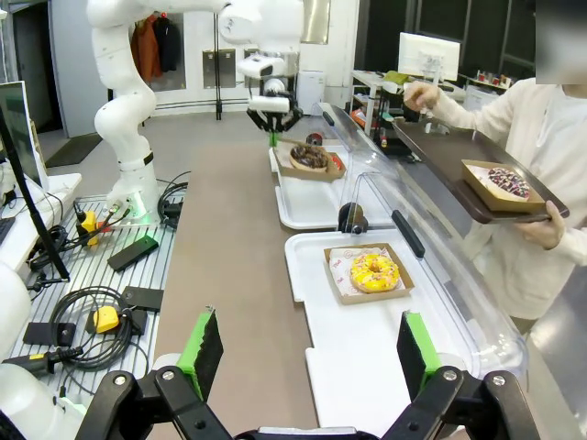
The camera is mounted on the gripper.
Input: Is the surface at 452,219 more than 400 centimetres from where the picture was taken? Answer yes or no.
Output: No.
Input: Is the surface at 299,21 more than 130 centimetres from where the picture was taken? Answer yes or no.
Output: No.
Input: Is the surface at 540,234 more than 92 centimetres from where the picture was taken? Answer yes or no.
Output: No.
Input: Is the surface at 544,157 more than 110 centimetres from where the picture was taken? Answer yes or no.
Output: No.
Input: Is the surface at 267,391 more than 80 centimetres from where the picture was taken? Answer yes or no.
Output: No.
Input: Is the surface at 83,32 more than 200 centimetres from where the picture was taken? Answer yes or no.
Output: Yes.
